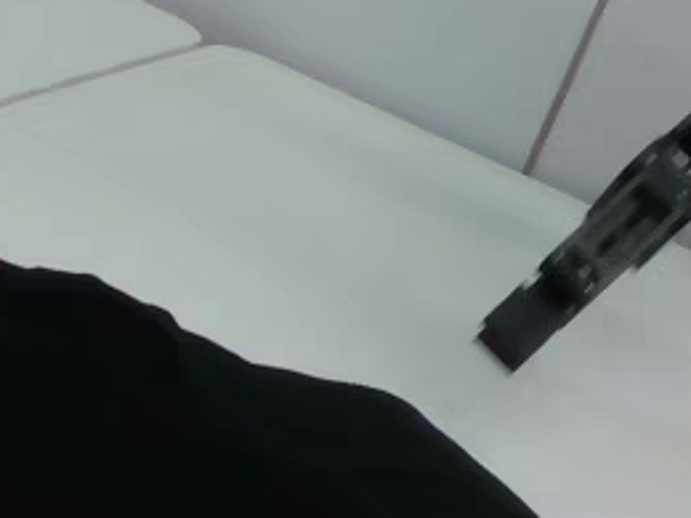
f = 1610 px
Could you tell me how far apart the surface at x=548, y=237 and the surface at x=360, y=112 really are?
13.8cm
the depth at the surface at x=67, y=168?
65.8cm
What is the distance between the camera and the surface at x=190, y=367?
52.8cm
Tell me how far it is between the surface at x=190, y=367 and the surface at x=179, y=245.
11.1cm
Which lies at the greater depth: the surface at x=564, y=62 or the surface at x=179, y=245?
the surface at x=564, y=62
